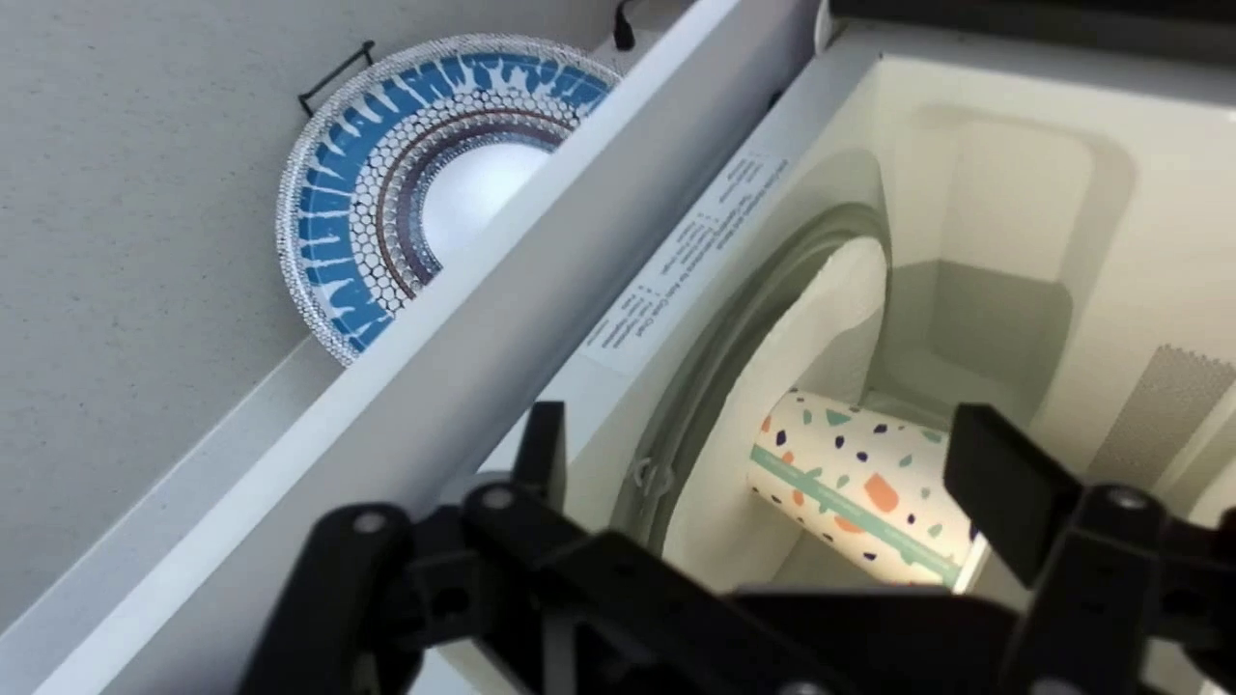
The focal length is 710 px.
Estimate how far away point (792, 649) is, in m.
0.075
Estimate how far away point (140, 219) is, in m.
0.615
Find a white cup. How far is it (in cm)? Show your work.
Position in the image: (858, 483)
Edge pixels: (847, 558), (890, 416)
Size in the image = sqrt((890 - 847)**2 + (558 - 416)**2) = 148 px
Actual size ~ 7.1 cm
Depth = focal length * actual size / size in the image = 710 * 7.1 / 148 = 34.1 cm
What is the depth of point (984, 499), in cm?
14.6
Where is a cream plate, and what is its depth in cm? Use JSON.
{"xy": [719, 483], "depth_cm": 33.8}
